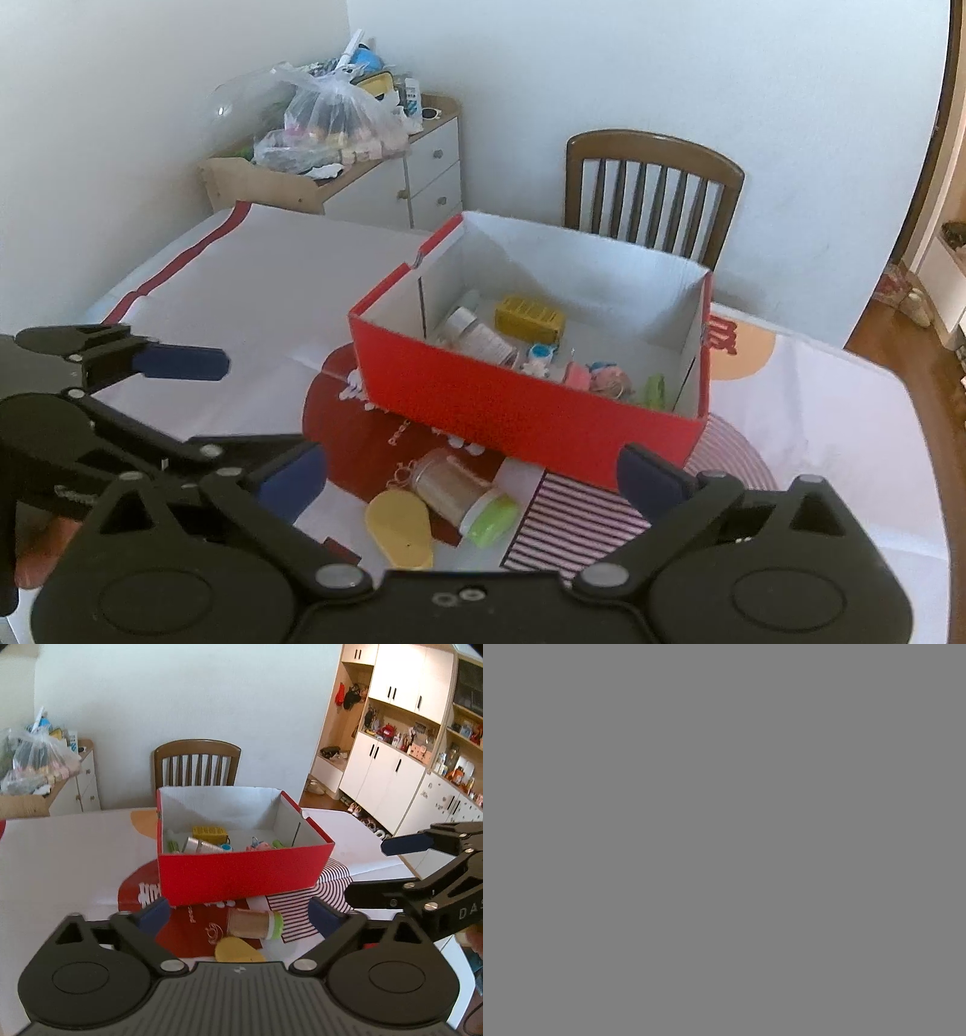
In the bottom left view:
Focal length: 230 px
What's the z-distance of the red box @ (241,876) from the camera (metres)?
Somewhere near 0.33 metres.
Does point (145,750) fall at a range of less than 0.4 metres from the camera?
no
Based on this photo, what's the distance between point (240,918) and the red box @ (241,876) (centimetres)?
~6 centimetres
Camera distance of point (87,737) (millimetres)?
It's about 821 millimetres away.
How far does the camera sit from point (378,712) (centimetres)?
It's 197 centimetres away.
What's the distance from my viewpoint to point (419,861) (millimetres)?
Somewhere near 1628 millimetres.
